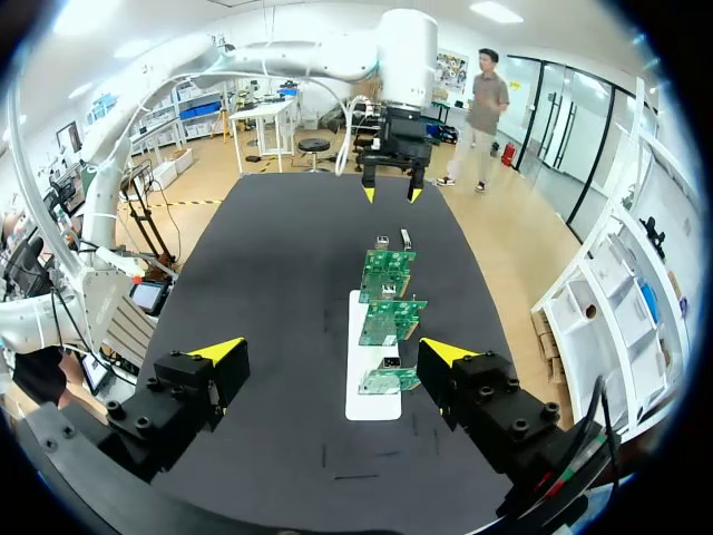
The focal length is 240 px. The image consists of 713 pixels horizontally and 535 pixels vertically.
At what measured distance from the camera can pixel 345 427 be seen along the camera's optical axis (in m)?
0.266

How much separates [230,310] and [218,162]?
3.031 meters

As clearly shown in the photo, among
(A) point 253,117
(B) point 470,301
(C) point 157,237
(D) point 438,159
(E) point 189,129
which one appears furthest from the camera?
(E) point 189,129

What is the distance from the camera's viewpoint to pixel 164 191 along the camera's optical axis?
2.201 metres

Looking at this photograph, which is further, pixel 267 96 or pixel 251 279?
pixel 267 96

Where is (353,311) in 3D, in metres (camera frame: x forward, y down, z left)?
(0.399, 0.088, -0.021)

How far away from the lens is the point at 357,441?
0.823 ft

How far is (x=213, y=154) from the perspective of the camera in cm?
287.7

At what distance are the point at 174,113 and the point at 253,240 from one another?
502.9 cm

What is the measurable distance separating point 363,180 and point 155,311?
1022 millimetres

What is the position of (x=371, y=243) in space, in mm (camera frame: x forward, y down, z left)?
(524, -37, -67)

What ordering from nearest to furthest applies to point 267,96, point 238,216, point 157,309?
point 238,216
point 157,309
point 267,96

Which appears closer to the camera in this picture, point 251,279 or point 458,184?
point 251,279

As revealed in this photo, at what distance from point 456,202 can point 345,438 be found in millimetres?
2332

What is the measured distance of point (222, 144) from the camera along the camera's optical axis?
316.3 cm

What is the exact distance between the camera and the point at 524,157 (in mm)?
3091

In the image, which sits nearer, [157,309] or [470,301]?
[470,301]

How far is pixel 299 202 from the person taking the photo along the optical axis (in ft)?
2.061

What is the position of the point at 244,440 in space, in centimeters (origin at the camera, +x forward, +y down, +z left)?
(23.6, 25.3, 13.6)

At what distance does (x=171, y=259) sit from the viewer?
1379 millimetres

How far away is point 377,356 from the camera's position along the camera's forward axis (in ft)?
1.121

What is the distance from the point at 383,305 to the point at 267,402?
22.0 cm

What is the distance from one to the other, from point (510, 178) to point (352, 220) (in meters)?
3.585
